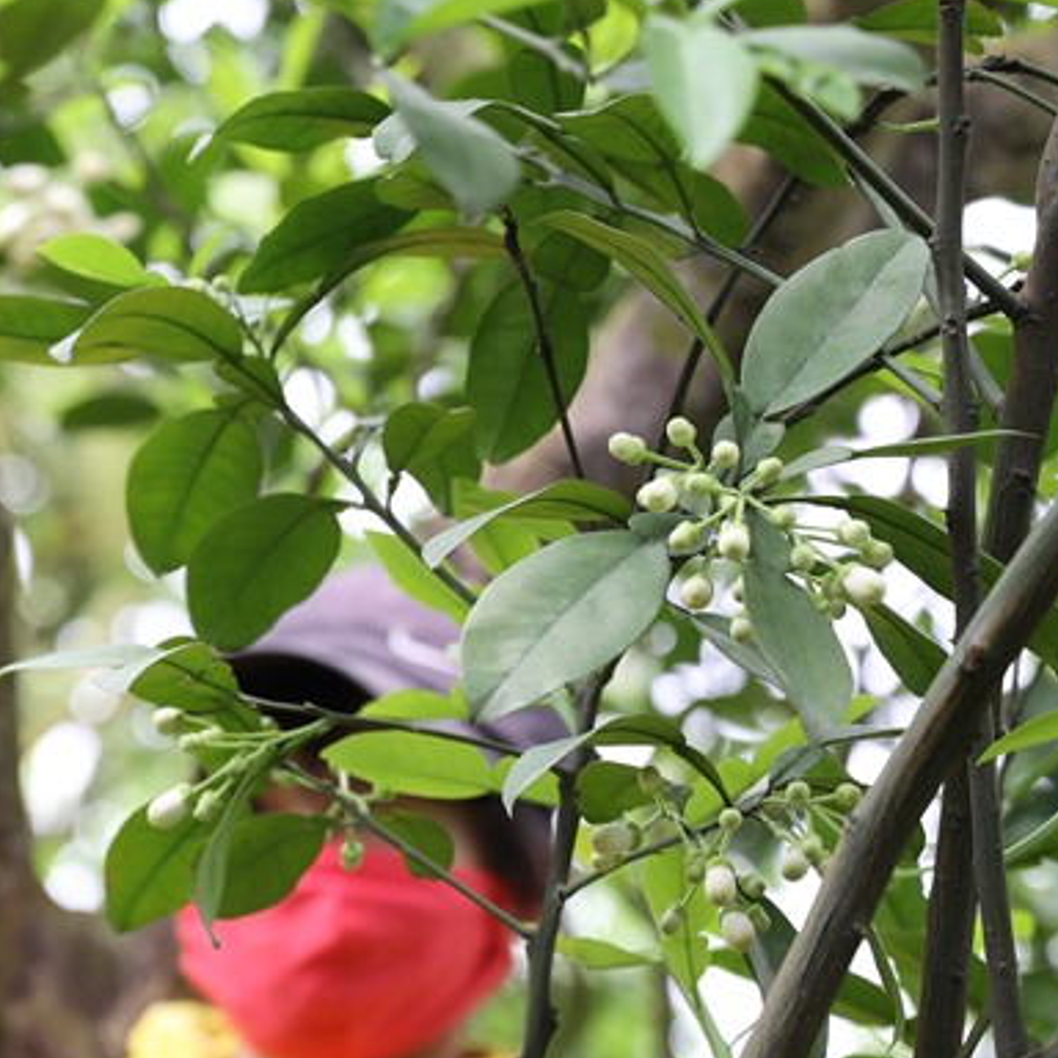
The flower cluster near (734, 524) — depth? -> About 113.4 cm.
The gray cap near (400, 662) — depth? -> About 179.8 cm.
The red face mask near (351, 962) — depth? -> About 187.1 cm.
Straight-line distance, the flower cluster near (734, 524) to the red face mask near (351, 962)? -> About 75.4 cm.
